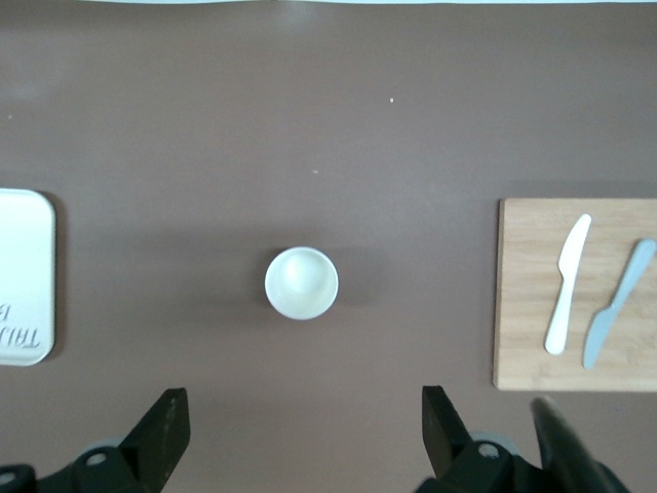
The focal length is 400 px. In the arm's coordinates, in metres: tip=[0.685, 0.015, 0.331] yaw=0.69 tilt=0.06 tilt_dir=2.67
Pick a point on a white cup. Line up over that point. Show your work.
White cup: pixel (302, 276)
Where the gripper would land: (325, 287)
Gap right in the picture ≈ -0.027 m
Gap up in the picture ≈ 0.010 m
Picture right, in the arm's axes = (cos(yaw), sin(yaw)) = (cos(0.69), sin(0.69)) = (0.771, 0.637)
Picture up, in the arm's axes = (-sin(yaw), cos(yaw)) = (-0.637, 0.771)
Move = gap right · picture right + gap up · picture up = -0.027 · (0.771, 0.637) + 0.010 · (-0.637, 0.771) = (-0.027, -0.009) m
New position = tip + move = (0.685, 0.015) + (-0.027, -0.009) = (0.658, 0.006) m
Distance to move = √((-0.027)² + (-0.009)²) = 0.028 m
Lined up already (within 0.02 m)? 0.028 ≥ 0.02, so no
